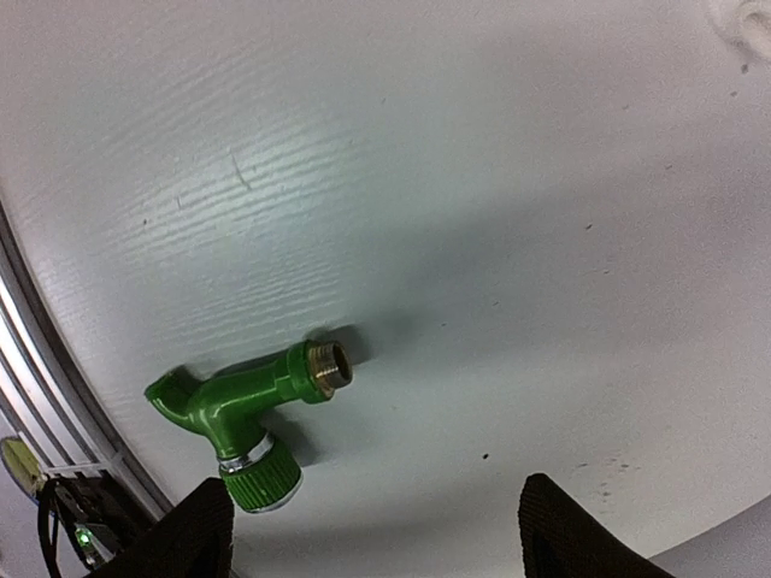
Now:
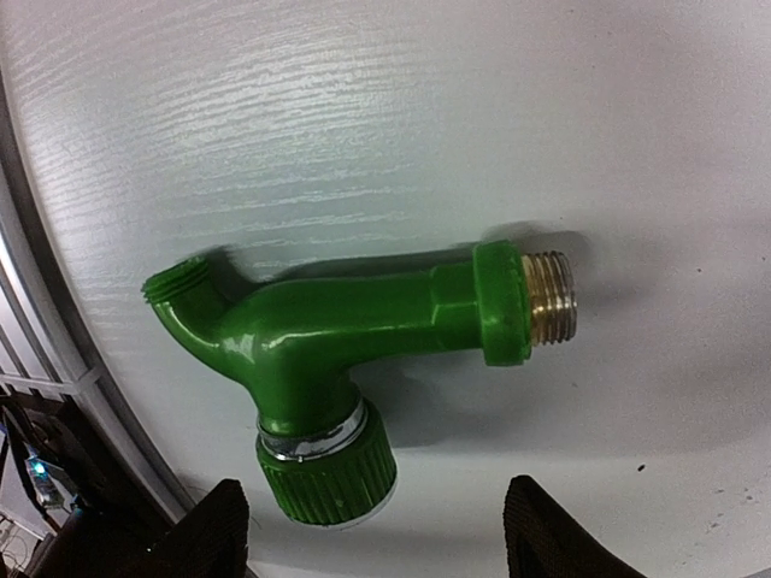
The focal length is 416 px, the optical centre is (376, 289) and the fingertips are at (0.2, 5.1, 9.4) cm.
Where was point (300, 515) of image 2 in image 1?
[246, 504]
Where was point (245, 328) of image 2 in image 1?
[198, 405]
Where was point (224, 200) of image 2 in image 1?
[177, 341]
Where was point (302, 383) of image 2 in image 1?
[231, 428]
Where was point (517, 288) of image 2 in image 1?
[303, 366]
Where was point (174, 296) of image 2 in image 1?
[161, 395]
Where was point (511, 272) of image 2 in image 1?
[300, 359]
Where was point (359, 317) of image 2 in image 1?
[248, 390]
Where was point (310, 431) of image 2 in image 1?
[240, 453]
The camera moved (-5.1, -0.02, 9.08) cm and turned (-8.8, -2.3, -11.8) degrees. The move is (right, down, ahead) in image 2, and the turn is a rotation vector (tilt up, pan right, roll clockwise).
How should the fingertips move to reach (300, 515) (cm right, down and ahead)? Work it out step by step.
In image 1: (246, 504)
Lens distortion: too large to triangulate
Depth ≈ 10.1 cm
Right of the camera ≈ -2.1 cm
Down from the camera ≈ 6.2 cm
Offset = (right, down, depth) − fingertips = (-2.1, 6.2, 10.1) − (0.2, 5.1, 9.4) = (-2.3, 1.1, 0.7) cm
Between the fingers? maybe
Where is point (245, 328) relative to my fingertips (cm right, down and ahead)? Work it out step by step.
In image 1: (198, 405)
Lens distortion: too large to triangulate
Depth ≈ 9.1 cm
Right of the camera = (x − centre x) × depth ÷ focal length = (245 − 376) × 9.1 ÷ 416 = -2.9 cm
Down from the camera = (y − centre y) × depth ÷ focal length = (328 − 289) × 9.1 ÷ 416 = 0.9 cm
Offset = (right, down, depth) − fingertips = (-2.9, 0.9, 9.1) − (0.2, 5.1, 9.4) = (-3.1, -4.2, -0.3) cm
Between the fingers? no
